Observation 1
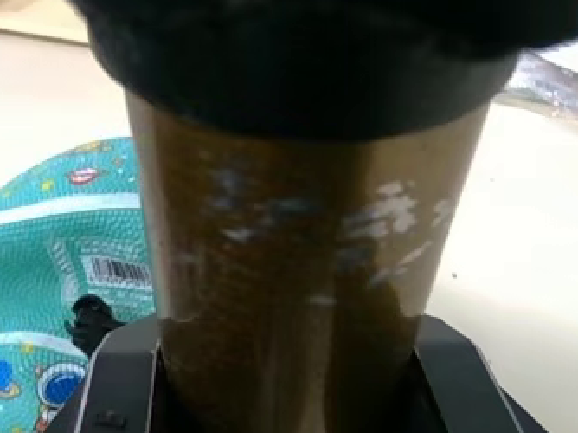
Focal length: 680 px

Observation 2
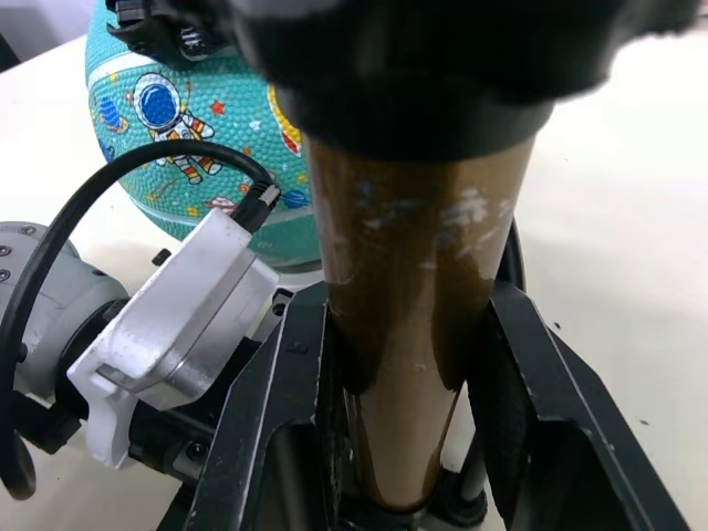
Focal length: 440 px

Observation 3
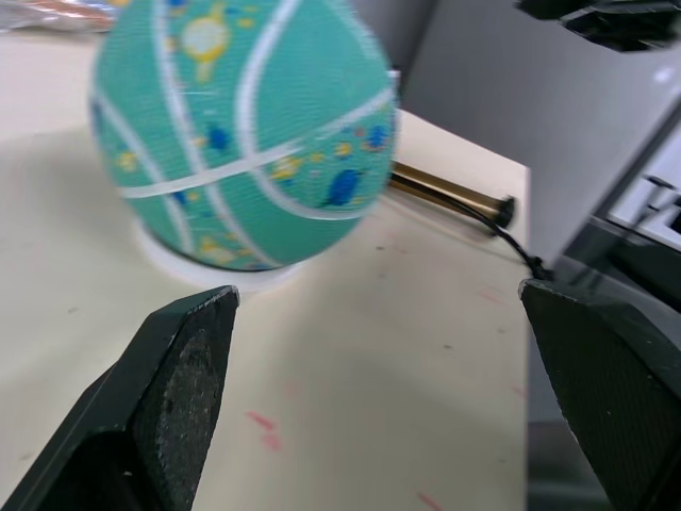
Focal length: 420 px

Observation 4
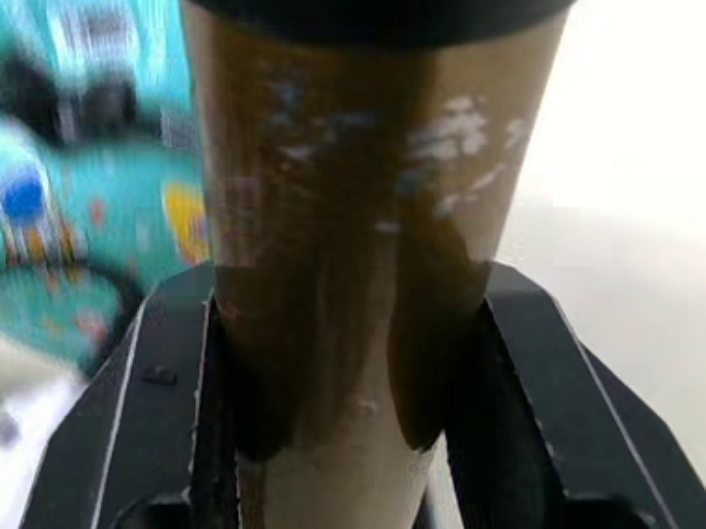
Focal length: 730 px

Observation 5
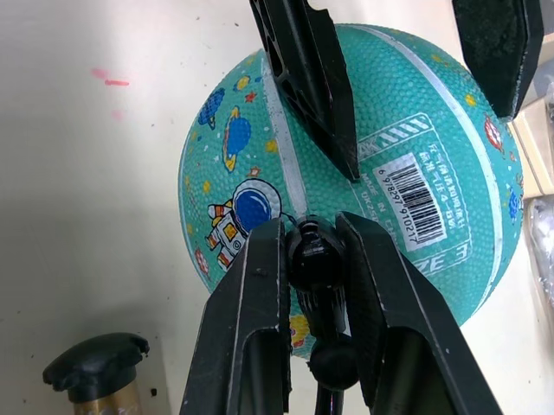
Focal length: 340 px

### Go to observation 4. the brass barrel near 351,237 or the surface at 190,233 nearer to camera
brass barrel near 351,237

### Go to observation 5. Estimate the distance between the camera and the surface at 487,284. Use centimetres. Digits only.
12

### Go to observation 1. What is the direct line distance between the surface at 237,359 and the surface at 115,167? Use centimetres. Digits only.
20

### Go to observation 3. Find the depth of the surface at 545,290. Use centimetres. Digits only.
9

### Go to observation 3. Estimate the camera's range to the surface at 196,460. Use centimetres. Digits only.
7

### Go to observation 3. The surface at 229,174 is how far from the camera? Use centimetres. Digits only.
16

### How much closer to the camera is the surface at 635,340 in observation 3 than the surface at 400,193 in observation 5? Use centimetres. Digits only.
4

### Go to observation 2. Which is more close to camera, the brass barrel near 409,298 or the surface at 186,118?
brass barrel near 409,298

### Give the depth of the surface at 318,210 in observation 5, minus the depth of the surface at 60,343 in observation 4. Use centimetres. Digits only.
-11

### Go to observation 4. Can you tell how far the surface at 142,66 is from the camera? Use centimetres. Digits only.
18

